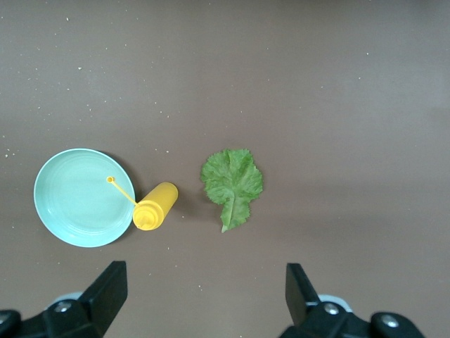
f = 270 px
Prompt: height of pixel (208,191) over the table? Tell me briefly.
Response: Its height is 1.9 cm.

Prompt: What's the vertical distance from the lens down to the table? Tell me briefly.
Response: The camera is at 53.6 cm.

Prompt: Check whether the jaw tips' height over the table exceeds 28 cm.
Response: yes

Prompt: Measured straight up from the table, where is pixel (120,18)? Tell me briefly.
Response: Its height is 0.0 cm.

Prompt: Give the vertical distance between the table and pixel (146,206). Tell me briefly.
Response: Its height is 15.2 cm.

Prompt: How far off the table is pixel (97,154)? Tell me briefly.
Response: It's 2.2 cm up.

